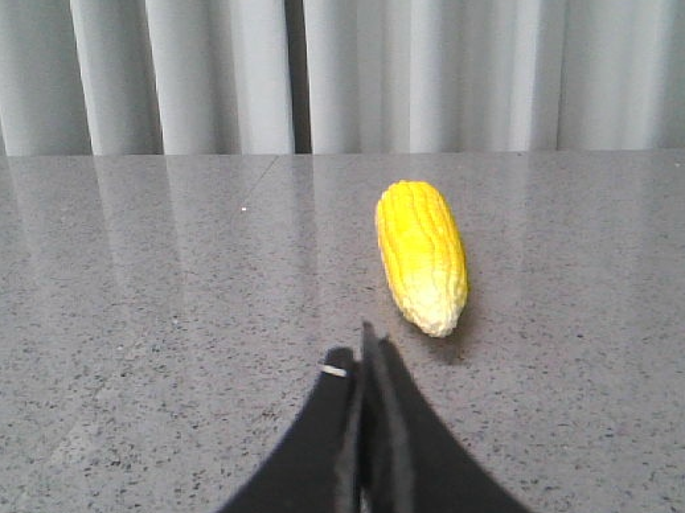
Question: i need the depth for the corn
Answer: Approximately 13.9 inches.

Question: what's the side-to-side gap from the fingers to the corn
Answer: I'd say 1.3 inches to the right.

